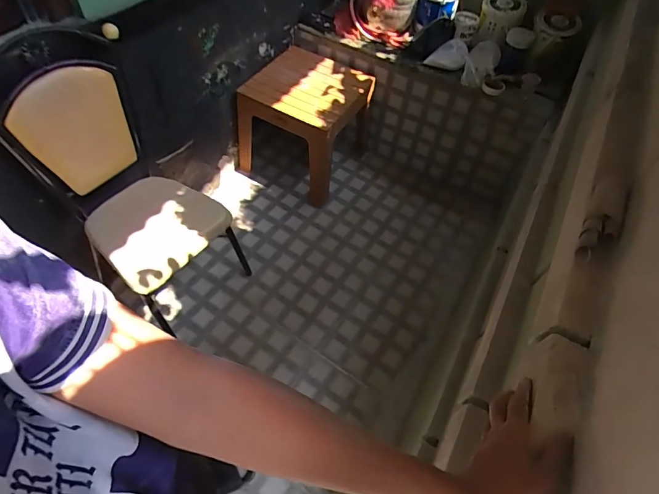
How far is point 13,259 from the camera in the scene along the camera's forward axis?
26.5 centimetres

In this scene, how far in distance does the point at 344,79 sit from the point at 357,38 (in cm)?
17.7

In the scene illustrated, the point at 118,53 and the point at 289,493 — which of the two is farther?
the point at 289,493

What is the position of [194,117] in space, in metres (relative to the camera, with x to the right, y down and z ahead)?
(-0.505, -0.483, 1.526)

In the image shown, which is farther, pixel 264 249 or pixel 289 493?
pixel 264 249

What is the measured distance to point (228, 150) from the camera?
69.05 inches

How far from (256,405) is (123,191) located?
1092 mm

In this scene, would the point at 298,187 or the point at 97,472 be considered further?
the point at 298,187

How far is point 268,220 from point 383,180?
59.5 cm

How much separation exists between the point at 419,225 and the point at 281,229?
0.62 metres

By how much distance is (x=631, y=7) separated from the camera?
1.07 m

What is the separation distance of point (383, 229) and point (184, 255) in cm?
94.0

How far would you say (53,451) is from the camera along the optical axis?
1.035 ft

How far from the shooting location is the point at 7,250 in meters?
0.26

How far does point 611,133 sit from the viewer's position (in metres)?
0.69

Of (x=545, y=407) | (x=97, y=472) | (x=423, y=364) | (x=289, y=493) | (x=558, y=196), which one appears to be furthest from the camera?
(x=423, y=364)

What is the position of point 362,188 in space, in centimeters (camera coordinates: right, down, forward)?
(16.0, -28.1, 197.0)

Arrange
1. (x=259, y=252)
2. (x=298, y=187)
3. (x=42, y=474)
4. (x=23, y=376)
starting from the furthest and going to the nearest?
(x=298, y=187), (x=259, y=252), (x=42, y=474), (x=23, y=376)

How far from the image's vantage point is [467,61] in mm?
1578

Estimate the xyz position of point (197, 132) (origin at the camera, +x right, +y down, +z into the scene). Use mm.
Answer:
(-510, -442, 1576)

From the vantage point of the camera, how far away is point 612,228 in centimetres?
53.5

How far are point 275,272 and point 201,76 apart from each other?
0.78 metres

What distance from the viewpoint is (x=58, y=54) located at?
945 mm
